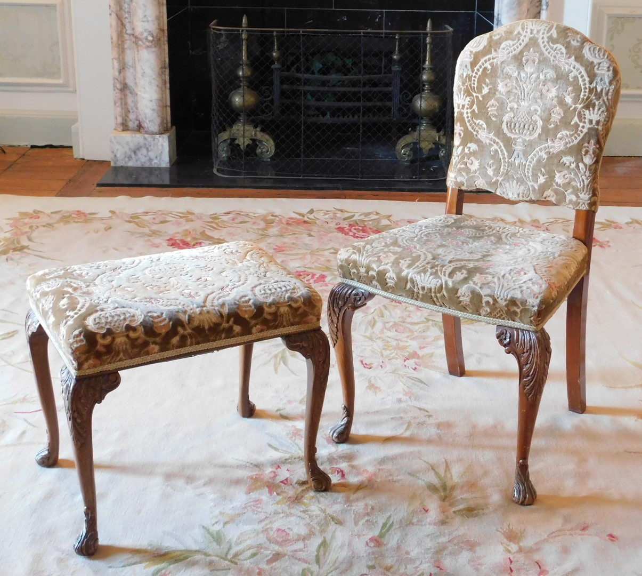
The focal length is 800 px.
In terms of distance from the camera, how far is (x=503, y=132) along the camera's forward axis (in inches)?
66.6

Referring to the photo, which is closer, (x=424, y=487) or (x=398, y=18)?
(x=424, y=487)

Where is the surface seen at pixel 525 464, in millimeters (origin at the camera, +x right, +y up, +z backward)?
(383, -329, -1493)

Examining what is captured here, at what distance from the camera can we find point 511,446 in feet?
5.51

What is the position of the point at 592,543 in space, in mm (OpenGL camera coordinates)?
(474, -447, -1396)

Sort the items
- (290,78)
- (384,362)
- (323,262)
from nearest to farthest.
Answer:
1. (384,362)
2. (323,262)
3. (290,78)

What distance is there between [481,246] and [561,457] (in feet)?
1.53

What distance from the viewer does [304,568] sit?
4.39 feet

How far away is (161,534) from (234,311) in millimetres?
422

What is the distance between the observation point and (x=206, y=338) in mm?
1329

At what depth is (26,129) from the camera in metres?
4.18

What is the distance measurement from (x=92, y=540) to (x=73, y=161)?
9.48 ft

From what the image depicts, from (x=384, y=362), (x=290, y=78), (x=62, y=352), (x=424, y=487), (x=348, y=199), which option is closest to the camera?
(x=62, y=352)

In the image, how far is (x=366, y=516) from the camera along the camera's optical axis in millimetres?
1463

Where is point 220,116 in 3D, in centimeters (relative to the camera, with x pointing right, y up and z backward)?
(-50, 86, -401)

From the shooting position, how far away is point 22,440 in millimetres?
1677

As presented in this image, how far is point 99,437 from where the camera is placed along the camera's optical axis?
169 cm

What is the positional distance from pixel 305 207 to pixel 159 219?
23.1 inches

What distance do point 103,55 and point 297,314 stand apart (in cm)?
275

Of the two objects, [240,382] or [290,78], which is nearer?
[240,382]

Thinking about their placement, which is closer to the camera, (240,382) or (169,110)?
(240,382)

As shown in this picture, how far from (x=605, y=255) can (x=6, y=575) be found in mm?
2136

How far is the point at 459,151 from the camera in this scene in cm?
178
